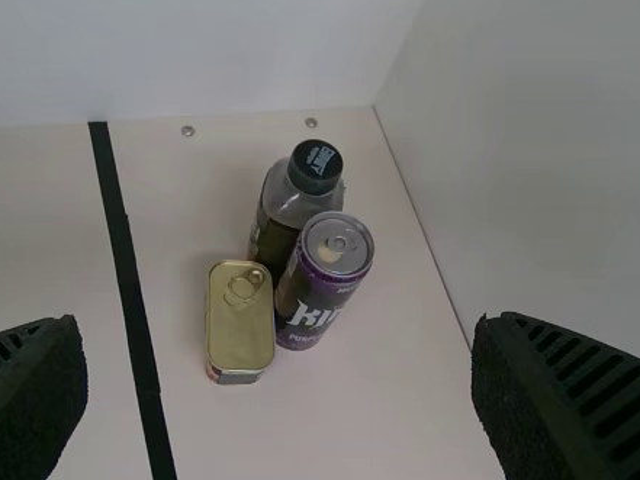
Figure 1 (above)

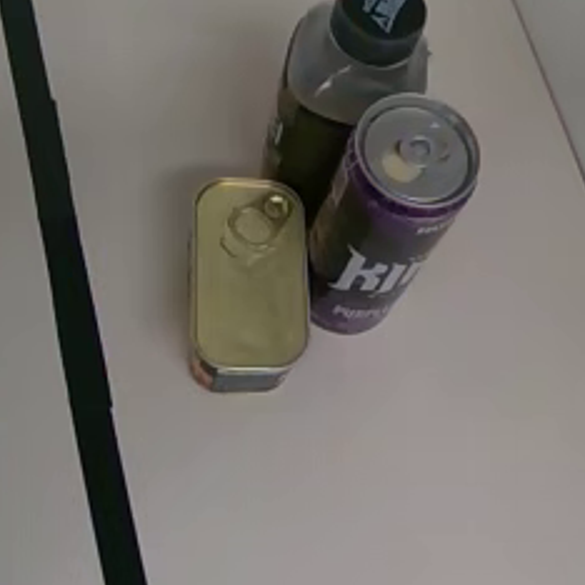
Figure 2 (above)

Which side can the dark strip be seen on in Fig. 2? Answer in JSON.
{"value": "left"}

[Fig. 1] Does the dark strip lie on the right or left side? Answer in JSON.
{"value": "left"}

